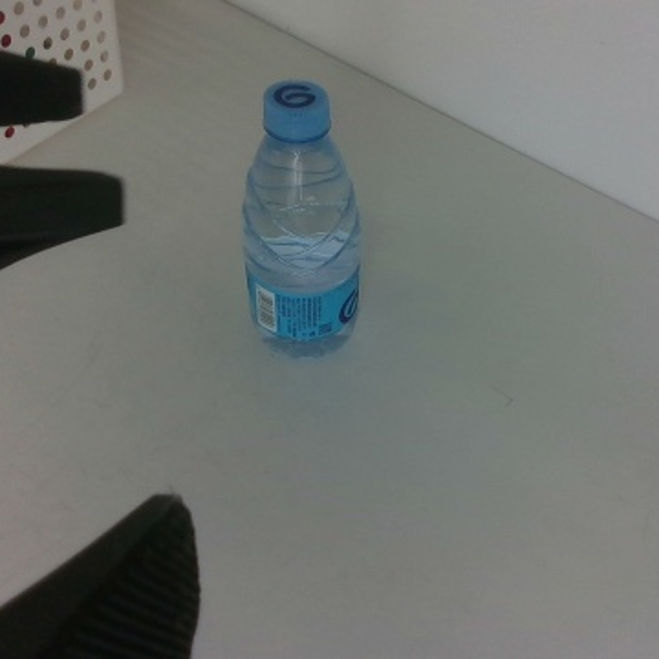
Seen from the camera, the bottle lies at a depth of 41.9 centimeters.
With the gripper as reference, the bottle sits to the left.
